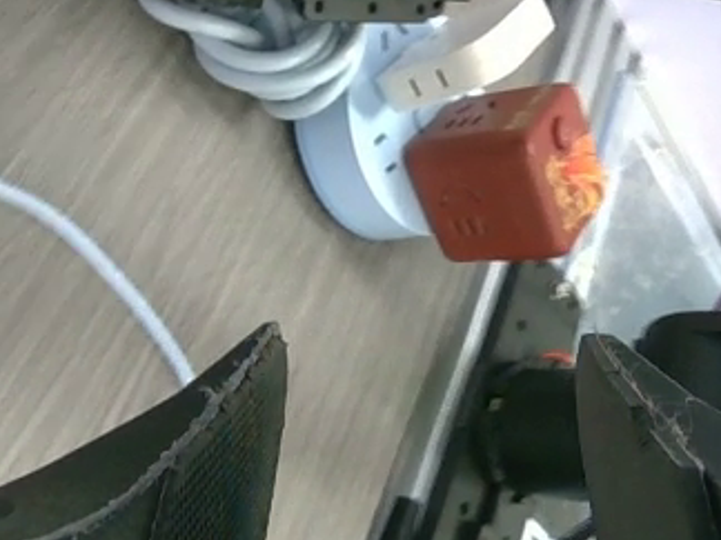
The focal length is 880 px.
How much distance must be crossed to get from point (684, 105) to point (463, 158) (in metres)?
0.367

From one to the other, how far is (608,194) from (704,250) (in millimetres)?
173

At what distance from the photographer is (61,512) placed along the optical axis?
7.6 centimetres

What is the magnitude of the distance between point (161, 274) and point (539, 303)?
0.229m

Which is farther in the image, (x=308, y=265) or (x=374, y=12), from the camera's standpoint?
(x=308, y=265)

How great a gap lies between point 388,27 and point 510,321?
0.574 ft

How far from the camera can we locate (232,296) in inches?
12.76

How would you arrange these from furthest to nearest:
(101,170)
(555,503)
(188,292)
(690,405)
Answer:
(555,503) → (188,292) → (101,170) → (690,405)

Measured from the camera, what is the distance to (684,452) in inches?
3.43

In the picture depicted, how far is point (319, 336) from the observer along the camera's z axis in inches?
13.96

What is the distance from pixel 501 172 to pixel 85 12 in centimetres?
15.3

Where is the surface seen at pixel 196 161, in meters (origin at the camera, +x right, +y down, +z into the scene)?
(-0.057, -0.039, 0.316)

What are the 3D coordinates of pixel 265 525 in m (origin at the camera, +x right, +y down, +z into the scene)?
(-0.014, 0.038, 0.133)

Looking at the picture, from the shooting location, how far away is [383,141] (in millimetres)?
339

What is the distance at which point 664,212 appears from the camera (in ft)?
2.012

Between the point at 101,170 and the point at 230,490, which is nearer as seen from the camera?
the point at 230,490

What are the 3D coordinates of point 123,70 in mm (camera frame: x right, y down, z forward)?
(-78, -66, 295)

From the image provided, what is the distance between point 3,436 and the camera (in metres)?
0.260

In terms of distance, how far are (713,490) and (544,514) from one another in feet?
1.308

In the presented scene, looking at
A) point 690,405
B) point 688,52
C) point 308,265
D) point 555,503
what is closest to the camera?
point 690,405

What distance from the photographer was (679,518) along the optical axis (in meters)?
0.082

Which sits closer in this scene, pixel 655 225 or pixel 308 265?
pixel 308 265

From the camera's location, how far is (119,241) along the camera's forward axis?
0.291 metres
